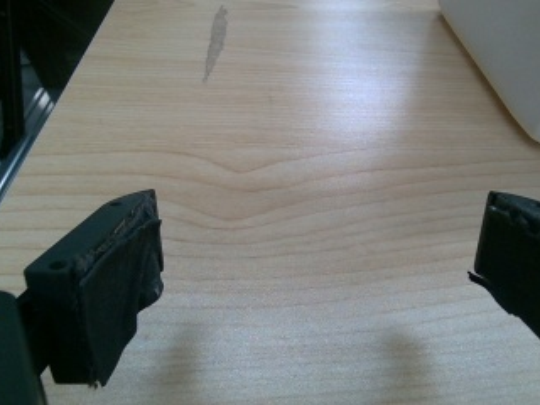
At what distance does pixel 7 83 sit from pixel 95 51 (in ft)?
3.619

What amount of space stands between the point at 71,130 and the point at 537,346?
0.199 meters

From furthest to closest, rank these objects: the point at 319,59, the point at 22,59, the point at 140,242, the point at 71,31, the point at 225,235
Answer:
1. the point at 22,59
2. the point at 71,31
3. the point at 319,59
4. the point at 225,235
5. the point at 140,242

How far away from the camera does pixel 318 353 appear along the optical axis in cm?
10.9

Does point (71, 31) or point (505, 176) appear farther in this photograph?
point (71, 31)

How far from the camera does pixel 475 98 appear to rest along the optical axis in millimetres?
196

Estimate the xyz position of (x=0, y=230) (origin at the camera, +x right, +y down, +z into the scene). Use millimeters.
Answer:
(-96, 10, 133)

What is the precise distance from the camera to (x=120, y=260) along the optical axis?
74 millimetres

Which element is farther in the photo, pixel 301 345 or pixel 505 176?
pixel 505 176

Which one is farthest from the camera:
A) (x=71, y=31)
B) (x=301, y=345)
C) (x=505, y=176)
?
(x=71, y=31)

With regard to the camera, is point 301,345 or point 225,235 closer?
point 301,345

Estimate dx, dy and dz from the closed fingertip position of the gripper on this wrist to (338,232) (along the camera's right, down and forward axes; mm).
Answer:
(12, 4, 24)

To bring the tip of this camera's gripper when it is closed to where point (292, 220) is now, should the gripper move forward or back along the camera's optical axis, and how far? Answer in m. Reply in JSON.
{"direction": "forward", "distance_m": 0.027}

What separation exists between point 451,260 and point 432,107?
9.5cm

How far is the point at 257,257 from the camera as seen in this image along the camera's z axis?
12.9cm

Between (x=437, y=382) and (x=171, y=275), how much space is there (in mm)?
89

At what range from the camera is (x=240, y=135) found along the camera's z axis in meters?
0.171

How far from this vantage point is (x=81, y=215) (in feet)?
0.454

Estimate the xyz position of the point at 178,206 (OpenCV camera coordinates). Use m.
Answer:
(-0.035, 0.002, 0.143)

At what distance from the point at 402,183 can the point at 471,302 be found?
0.055 meters

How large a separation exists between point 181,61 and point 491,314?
0.635 feet

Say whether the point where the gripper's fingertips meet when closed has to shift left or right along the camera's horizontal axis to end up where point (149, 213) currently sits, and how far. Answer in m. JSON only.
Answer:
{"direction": "left", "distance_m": 0.042}

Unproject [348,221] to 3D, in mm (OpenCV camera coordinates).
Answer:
(30, 7, 141)

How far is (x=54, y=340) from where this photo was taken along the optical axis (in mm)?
64

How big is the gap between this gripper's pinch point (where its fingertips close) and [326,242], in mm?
24

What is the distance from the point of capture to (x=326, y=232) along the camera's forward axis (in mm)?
137

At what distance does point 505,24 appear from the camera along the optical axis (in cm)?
18.1
